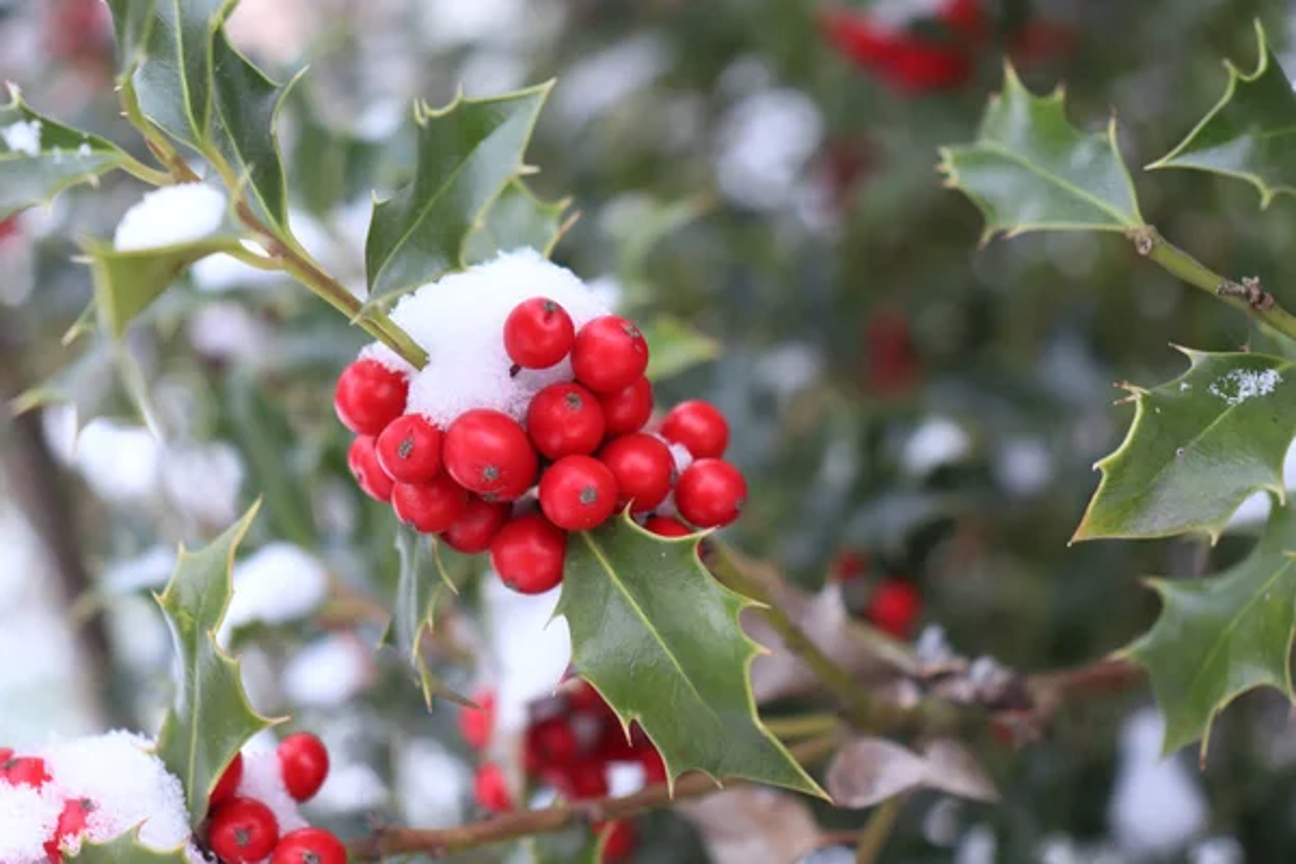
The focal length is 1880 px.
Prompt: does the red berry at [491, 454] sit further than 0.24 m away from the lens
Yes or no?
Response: no

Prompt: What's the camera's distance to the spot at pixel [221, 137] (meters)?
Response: 0.187 m

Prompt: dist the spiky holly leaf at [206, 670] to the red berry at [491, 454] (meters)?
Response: 0.038 m

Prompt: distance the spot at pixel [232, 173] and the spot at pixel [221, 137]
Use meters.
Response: 0.004 m

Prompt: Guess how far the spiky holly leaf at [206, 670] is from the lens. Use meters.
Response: 0.190 m

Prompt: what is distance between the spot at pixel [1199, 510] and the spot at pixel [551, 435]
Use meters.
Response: 0.064 m

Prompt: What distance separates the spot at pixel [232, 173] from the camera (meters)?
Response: 0.187 m

